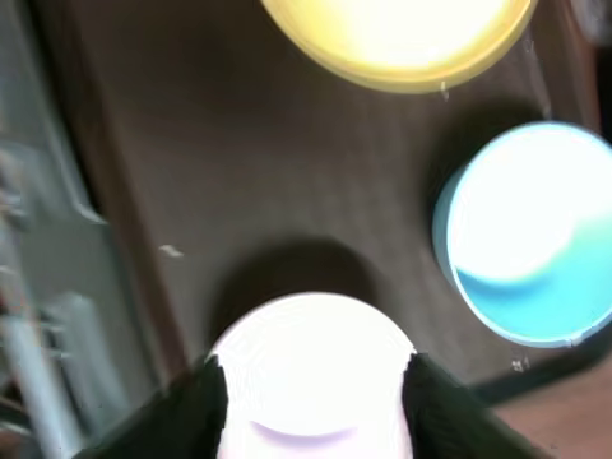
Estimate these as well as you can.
[request] Suppose two grippers wait at opposite side edges of the image. Which one, left or right, has the shorter reach to the blue bowl near <539, 227>?
[reply] Right.
[request] Right or left: which direction should I push the blue bowl near <539, 227> to widen its gap from the photo's centre line?
[reply] Right.
